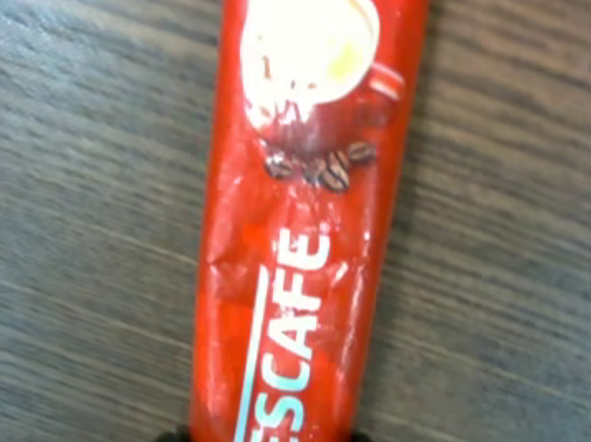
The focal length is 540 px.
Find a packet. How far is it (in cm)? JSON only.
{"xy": [323, 24], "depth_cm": 7.0}
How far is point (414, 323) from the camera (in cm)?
9.1
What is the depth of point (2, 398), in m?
0.099
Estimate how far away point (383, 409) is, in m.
0.095
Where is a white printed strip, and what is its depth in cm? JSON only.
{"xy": [264, 272], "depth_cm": 7.7}
